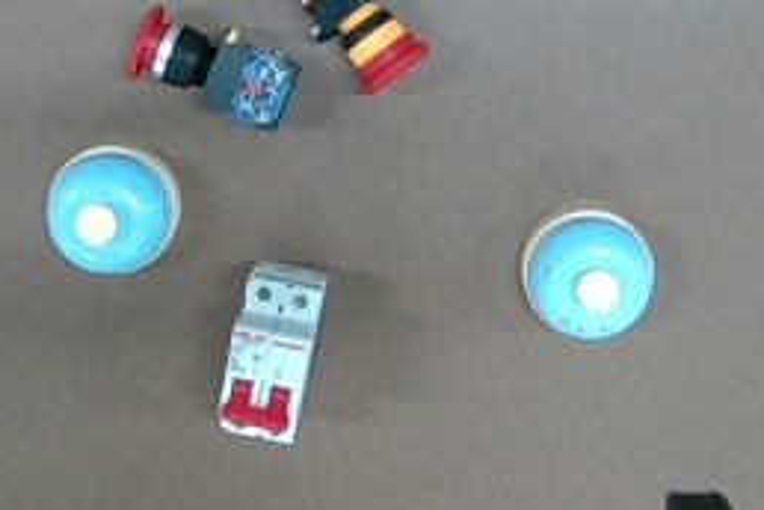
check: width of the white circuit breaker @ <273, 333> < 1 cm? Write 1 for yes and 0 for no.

0

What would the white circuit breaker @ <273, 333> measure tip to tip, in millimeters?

About 79 mm

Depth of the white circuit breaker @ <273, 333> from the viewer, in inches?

About 20.6 in

